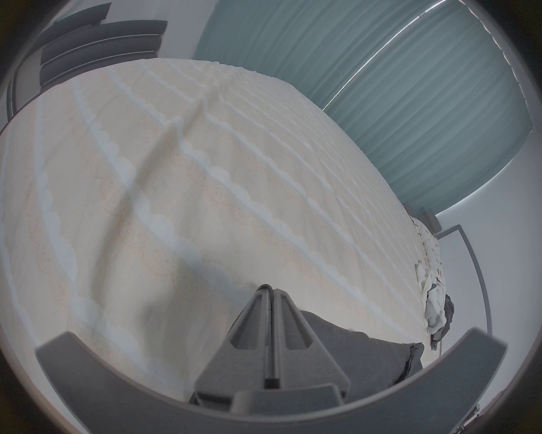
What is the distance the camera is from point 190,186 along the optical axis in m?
0.118

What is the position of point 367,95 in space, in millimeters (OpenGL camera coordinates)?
(804, 998, -843)

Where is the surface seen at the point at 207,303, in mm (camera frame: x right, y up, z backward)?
(-43, -59, -86)

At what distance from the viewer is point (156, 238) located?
8.6 cm

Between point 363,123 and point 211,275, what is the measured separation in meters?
1.525

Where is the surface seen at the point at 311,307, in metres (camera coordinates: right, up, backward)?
(0.040, -0.089, -0.127)

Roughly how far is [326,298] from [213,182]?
168 mm

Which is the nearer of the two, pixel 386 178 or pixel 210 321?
pixel 210 321

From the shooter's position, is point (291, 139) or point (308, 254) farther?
point (291, 139)

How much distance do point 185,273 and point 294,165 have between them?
0.682ft

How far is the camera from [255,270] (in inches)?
4.60

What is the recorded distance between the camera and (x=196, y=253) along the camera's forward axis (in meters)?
0.098

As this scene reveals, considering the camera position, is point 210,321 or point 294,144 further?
point 294,144

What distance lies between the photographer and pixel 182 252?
0.305ft

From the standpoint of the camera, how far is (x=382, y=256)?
0.271m

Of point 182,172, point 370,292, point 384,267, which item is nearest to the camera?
point 182,172

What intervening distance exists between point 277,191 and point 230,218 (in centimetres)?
7.2

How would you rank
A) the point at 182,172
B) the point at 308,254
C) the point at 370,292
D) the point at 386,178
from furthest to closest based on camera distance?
1. the point at 386,178
2. the point at 370,292
3. the point at 308,254
4. the point at 182,172

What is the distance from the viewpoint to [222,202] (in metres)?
0.130

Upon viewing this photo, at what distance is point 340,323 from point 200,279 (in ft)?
0.513

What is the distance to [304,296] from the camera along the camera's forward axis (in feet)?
0.423

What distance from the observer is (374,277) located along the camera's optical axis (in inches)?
8.42

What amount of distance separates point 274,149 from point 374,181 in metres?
0.612
